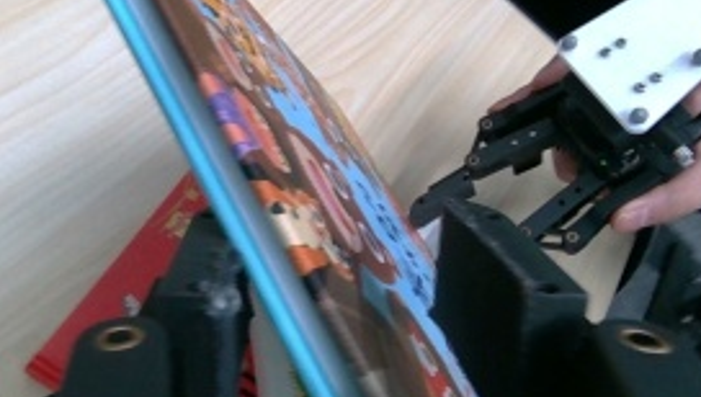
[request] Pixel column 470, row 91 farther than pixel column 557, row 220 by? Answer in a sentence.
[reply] The difference in camera distance, pixel column 470, row 91 minus pixel column 557, row 220, is 16.1 cm.
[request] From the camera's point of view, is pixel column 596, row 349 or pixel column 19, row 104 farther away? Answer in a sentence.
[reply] Out of pixel column 19, row 104 and pixel column 596, row 349, the one further from the camera is pixel column 19, row 104.
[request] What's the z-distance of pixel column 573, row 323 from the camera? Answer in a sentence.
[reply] As far as I can tell, pixel column 573, row 323 is 7.6 cm from the camera.
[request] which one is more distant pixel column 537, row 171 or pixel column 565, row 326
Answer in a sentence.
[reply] Looking at pixel column 537, row 171 and pixel column 565, row 326, the one further back is pixel column 537, row 171.
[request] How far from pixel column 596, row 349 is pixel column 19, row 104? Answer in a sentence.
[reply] The straight-line distance between pixel column 19, row 104 and pixel column 596, row 349 is 30.8 cm.
